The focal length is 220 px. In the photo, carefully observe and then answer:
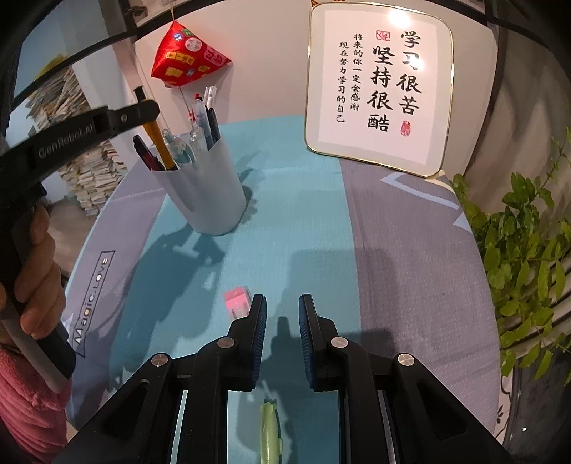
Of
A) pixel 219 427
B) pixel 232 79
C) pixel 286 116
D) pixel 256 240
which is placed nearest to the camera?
pixel 219 427

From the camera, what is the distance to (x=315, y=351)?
73mm

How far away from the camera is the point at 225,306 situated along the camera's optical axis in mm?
186

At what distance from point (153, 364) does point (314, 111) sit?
1.003 ft

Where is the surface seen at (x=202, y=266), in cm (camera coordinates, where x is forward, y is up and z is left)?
(21.3, -2.3, 8.3)

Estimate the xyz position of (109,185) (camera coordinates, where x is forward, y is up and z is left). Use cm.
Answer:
(90.5, 32.4, 97.1)

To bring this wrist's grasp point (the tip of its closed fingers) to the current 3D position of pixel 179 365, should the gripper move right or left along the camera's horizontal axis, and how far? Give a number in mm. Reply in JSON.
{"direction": "left", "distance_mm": 39}

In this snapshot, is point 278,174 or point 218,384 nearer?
point 218,384

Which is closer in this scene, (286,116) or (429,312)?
(429,312)

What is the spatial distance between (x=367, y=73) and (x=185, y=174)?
0.242m

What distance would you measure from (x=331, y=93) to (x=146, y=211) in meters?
0.306

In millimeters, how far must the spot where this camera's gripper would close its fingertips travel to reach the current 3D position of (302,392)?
76

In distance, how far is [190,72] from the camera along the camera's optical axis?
0.370 metres

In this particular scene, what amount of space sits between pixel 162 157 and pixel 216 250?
109mm

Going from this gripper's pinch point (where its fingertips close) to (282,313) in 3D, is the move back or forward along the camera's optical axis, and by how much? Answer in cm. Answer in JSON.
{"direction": "forward", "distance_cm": 4.7}

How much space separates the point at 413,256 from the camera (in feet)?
0.602

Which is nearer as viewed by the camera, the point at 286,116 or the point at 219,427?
the point at 219,427

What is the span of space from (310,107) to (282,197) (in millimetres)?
135

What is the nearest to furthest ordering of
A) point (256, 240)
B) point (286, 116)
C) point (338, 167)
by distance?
point (256, 240) < point (338, 167) < point (286, 116)

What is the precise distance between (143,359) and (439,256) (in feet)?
1.011

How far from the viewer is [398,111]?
0.680 feet

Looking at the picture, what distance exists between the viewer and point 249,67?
17.10 inches

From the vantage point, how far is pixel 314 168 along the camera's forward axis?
0.269 meters

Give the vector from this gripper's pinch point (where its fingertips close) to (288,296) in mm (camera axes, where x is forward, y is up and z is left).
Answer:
(54, -8, -3)

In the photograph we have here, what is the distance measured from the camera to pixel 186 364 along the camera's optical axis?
66mm

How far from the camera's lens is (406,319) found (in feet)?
0.505

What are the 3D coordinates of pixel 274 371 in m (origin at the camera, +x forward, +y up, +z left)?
(0.149, -0.098, 0.007)
